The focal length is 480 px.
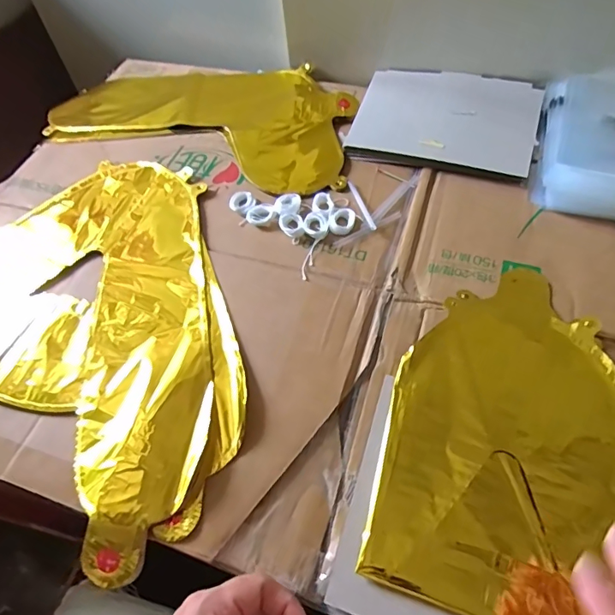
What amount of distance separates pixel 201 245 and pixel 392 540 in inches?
12.42

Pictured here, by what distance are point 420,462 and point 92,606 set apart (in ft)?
1.211

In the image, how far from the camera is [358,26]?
74.9 centimetres

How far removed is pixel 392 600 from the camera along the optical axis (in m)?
0.302

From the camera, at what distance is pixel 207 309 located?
0.429 meters

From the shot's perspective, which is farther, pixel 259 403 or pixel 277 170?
pixel 277 170

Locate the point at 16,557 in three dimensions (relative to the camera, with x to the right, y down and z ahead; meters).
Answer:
(-0.514, 0.441, 0.845)

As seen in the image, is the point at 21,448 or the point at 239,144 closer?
the point at 21,448

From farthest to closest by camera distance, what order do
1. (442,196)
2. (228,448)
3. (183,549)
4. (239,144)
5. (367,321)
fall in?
(239,144)
(442,196)
(367,321)
(228,448)
(183,549)

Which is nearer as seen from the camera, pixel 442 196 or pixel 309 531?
pixel 309 531

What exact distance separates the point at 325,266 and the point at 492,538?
10.28 inches

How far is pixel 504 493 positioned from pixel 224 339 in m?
0.242

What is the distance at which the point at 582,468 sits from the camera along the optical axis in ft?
1.078

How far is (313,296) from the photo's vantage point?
0.438 m

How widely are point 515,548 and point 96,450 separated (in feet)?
0.994

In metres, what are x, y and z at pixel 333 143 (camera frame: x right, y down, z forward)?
(0.031, -0.194, 0.566)

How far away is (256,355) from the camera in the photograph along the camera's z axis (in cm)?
40.1

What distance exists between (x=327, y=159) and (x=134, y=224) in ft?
0.740

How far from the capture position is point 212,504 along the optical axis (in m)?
0.338

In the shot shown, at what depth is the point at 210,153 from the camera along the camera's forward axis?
0.576m

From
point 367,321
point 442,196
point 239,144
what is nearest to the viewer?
point 367,321

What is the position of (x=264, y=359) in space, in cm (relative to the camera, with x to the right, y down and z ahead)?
(-3.6, 4.3, 39.9)

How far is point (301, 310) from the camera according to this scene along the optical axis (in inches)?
16.94
